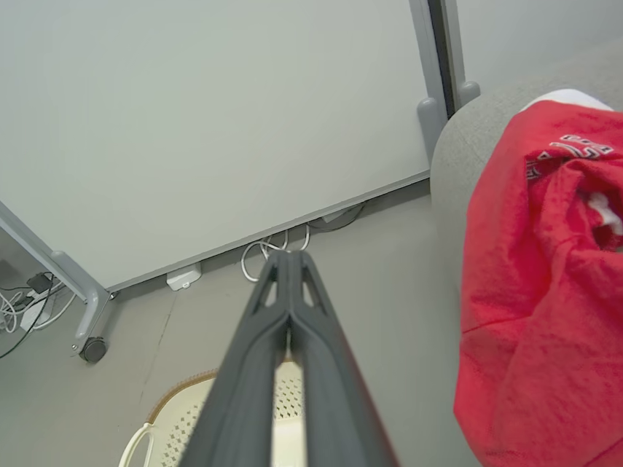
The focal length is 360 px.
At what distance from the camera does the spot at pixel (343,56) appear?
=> 66.1 cm
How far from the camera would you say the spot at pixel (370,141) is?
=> 77.0 cm
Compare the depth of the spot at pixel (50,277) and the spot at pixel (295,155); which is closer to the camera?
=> The spot at pixel (295,155)
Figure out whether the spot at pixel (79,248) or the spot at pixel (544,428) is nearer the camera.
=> The spot at pixel (544,428)
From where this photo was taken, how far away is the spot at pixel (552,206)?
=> 19.6 cm
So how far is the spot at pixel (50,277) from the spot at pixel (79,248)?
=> 55.6 cm
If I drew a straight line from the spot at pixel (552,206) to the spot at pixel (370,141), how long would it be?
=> 60.2 cm
